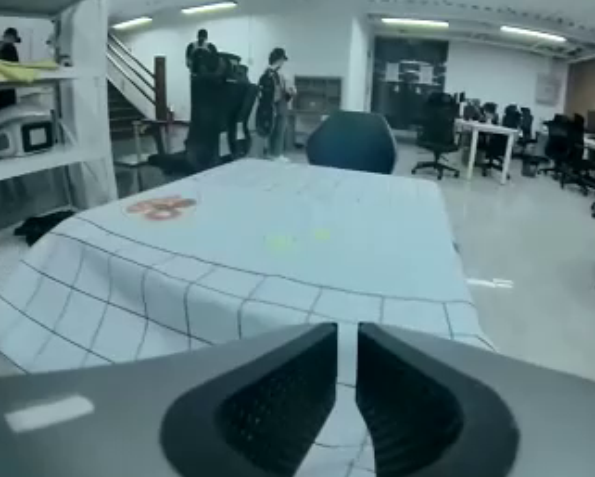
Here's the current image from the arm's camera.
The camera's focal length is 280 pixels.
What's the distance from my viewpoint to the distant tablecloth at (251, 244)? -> About 0.42 metres
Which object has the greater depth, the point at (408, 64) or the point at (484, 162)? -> The point at (408, 64)
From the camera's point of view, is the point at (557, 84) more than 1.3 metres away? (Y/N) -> Y
